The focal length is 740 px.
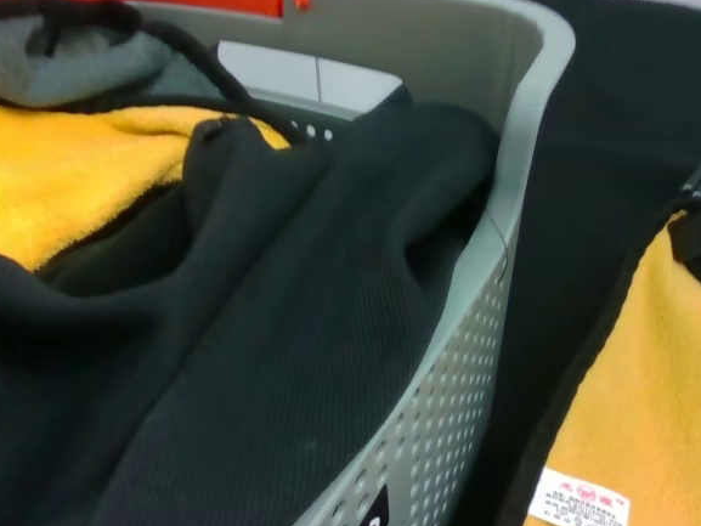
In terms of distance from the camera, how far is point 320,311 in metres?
0.16

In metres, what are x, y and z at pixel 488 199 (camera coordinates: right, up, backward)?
(0.039, 0.018, -0.212)

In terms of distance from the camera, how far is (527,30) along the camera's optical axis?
0.26m

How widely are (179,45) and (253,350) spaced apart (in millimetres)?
229

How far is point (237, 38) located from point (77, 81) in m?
0.07

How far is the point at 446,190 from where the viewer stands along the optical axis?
19.6 cm

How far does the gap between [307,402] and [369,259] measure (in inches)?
1.61

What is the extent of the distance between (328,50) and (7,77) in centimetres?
13.0

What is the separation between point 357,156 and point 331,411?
80 millimetres

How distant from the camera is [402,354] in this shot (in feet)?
0.52

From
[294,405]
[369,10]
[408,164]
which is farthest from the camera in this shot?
[369,10]

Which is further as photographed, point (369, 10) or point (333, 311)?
point (369, 10)

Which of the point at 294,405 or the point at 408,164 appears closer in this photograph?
the point at 294,405

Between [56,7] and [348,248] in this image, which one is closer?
[348,248]

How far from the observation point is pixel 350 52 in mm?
311

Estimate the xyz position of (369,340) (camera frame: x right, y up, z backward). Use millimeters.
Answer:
(4, -17, -158)

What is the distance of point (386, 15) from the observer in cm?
29.5

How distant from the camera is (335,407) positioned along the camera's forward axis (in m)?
0.15

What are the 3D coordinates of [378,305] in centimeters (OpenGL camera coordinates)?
(0.6, -0.9, -16.3)

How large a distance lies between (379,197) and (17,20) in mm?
194

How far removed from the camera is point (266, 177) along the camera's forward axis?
181 millimetres

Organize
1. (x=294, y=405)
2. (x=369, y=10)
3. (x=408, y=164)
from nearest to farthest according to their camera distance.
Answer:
(x=294, y=405)
(x=408, y=164)
(x=369, y=10)

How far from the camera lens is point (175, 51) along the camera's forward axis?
34.1 cm
